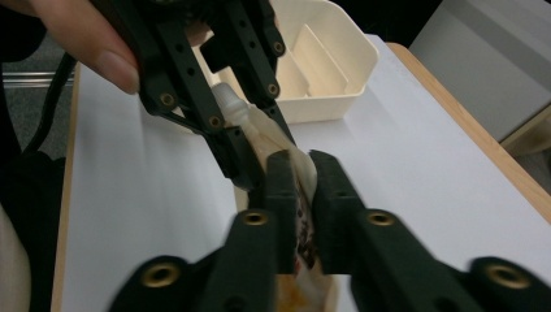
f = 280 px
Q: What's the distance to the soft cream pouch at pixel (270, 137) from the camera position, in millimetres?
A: It's 111 millimetres away.
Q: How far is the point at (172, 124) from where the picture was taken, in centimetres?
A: I'd say 29.5 centimetres.
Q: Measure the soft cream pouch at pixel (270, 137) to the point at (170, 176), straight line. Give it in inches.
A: It comes to 6.9 inches.
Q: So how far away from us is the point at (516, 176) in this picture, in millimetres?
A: The camera is 409 millimetres from the point at (516, 176).
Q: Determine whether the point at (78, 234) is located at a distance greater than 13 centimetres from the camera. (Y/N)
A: Y
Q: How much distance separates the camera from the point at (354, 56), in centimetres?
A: It's roughly 33.8 centimetres from the lens.
